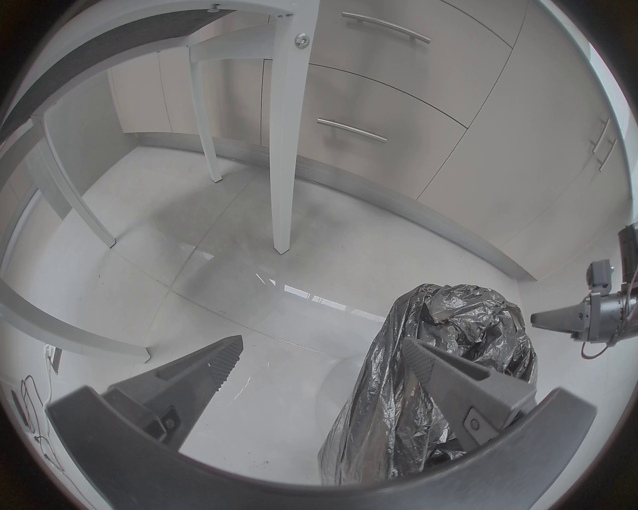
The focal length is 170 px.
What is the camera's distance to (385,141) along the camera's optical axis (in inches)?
12.22

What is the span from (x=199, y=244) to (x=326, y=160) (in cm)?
37.2

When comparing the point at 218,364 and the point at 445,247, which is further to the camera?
the point at 445,247

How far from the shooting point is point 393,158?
0.354 meters

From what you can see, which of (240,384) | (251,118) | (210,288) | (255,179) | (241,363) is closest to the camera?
(240,384)

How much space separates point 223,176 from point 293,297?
1.451ft

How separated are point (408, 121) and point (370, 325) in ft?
1.442

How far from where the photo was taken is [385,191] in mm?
488

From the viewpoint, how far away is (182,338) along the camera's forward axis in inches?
9.72

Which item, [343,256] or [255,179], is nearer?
[343,256]

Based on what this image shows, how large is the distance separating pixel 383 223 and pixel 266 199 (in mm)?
354

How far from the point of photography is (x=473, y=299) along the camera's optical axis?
0.094 m

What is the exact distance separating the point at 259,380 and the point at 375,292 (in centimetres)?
30.1

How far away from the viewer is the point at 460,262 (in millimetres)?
505

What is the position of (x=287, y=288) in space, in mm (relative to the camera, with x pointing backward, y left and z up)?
(-344, 66, -70)

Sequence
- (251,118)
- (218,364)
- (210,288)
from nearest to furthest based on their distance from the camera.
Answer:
1. (218,364)
2. (210,288)
3. (251,118)

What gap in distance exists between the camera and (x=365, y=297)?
0.368 m

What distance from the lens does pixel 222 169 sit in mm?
492

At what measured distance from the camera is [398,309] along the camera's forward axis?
0.112 meters

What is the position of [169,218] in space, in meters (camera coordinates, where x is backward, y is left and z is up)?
(-0.363, 0.401, 0.095)

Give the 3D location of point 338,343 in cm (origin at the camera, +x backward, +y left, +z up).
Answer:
(-30.8, -3.5, -17.1)

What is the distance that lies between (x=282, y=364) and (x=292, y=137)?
0.344 m

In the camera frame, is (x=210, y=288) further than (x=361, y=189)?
No
